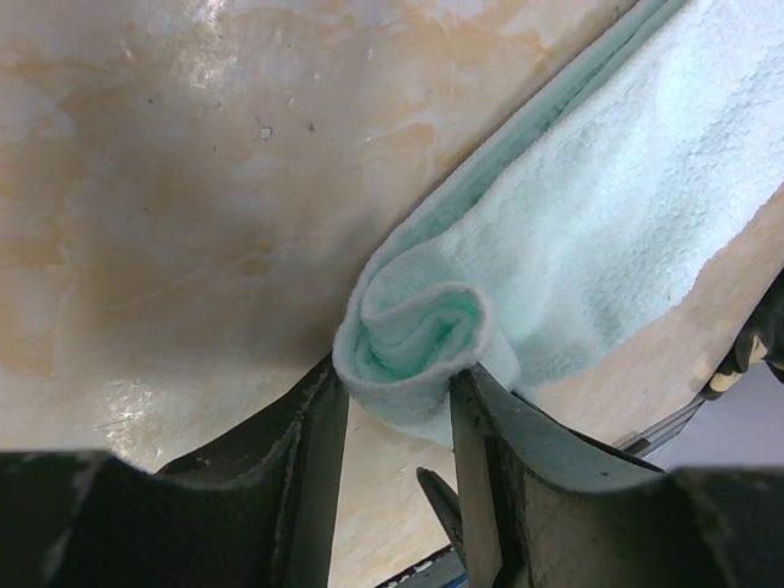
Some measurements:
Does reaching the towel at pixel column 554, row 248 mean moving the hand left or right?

right

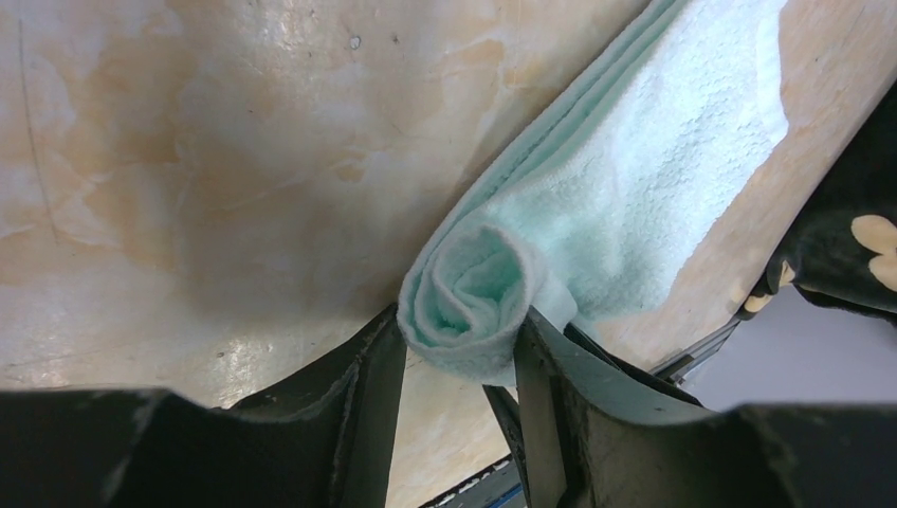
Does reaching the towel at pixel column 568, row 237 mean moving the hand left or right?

right

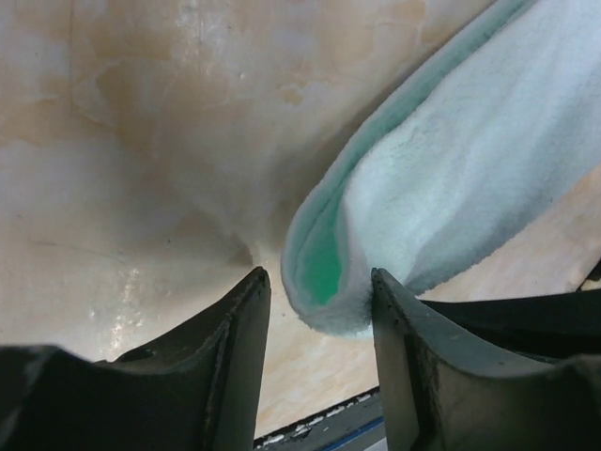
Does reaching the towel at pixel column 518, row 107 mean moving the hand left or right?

right

